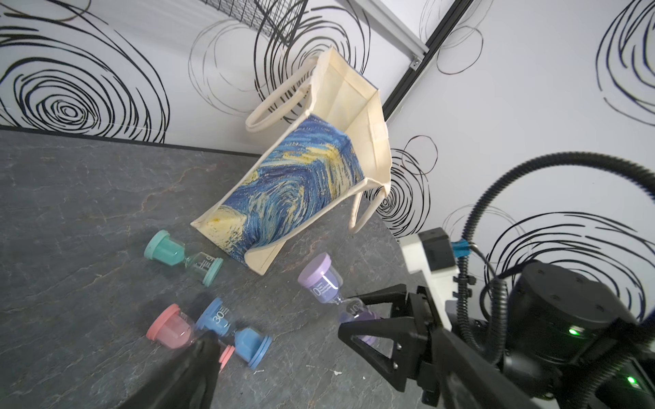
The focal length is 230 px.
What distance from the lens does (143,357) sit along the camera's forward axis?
27.9 centimetres

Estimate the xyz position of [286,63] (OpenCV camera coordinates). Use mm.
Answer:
(-93, -319, 543)

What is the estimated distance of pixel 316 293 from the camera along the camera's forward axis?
0.262 meters

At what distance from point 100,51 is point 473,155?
83.3 centimetres

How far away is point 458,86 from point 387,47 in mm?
227

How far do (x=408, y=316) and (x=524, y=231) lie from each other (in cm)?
49.9

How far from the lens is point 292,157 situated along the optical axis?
32.2 centimetres

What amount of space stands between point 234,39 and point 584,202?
0.797 metres

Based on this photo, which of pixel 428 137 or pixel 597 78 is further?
pixel 428 137

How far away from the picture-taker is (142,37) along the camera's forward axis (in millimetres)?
396

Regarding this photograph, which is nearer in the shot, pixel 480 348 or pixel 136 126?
pixel 480 348

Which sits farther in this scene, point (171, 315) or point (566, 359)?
point (171, 315)

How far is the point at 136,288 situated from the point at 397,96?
80.9 centimetres

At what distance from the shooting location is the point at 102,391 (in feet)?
0.809

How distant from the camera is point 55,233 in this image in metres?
0.309

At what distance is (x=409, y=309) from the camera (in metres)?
0.260

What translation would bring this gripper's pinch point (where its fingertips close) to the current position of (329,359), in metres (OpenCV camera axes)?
(0.006, 0.196, 0.299)

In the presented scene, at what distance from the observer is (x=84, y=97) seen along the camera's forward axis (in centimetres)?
41.2

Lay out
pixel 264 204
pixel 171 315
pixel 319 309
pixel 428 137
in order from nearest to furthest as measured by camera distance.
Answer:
pixel 171 315, pixel 264 204, pixel 319 309, pixel 428 137

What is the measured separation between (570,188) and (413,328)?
549 millimetres

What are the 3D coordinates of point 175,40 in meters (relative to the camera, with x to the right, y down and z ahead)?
(-0.276, -0.286, 0.419)

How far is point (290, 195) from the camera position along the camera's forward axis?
372 millimetres

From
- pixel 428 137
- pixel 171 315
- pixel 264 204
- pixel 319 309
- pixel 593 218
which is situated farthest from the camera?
pixel 428 137

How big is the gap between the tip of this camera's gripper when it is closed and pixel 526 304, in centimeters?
19.2

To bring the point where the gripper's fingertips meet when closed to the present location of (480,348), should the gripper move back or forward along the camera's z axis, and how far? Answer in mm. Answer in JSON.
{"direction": "forward", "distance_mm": 116}

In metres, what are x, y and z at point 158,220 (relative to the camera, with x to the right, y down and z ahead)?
(-0.287, 0.022, 0.392)

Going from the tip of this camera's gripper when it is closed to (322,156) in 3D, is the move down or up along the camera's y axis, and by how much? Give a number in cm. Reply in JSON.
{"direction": "up", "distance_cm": 11.8}
